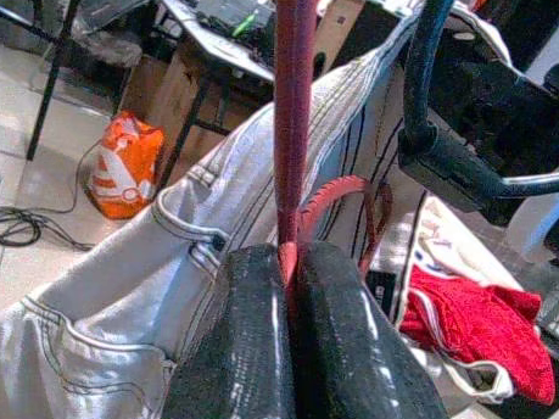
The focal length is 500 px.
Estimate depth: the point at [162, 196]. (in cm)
Roughly 28.0 cm

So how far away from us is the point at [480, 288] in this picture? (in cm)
Roughly 69.7 cm

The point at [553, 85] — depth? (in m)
Roughly 0.197 m

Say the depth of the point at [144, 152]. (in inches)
Roughly 63.1 in

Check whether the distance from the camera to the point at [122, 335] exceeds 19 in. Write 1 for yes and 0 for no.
0

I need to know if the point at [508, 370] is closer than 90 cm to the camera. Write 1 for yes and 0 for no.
1

